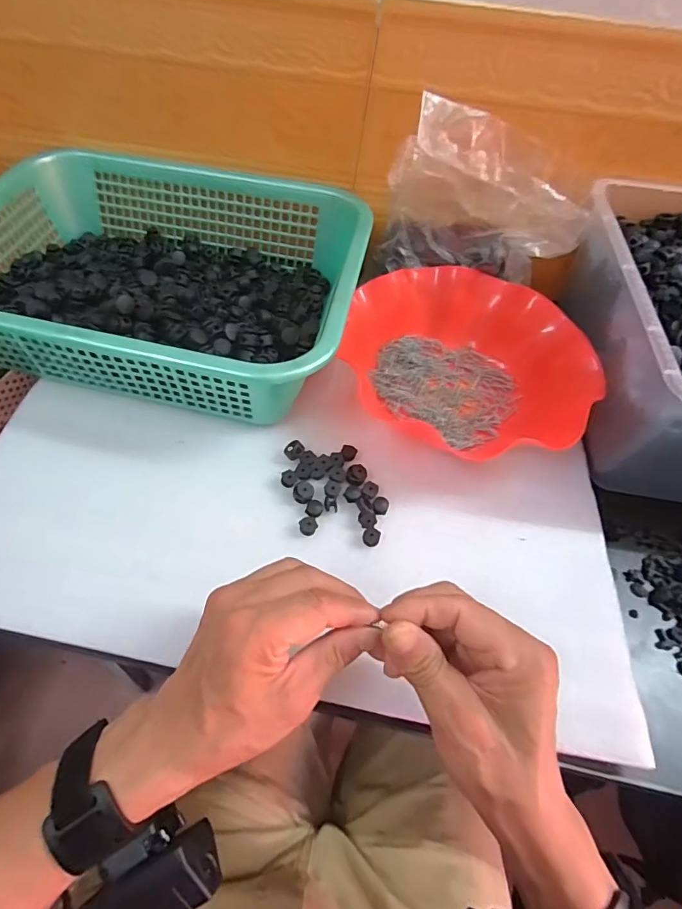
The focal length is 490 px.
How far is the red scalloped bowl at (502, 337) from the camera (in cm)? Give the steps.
Opposite edges: (338, 357), (598, 357)
Real span ≈ 24.5 cm
Span in the image = 598 - 338 = 260 px
Distance from the camera = focal length * real span / span in the image = 490 * 24.5 / 260 = 46.2 cm
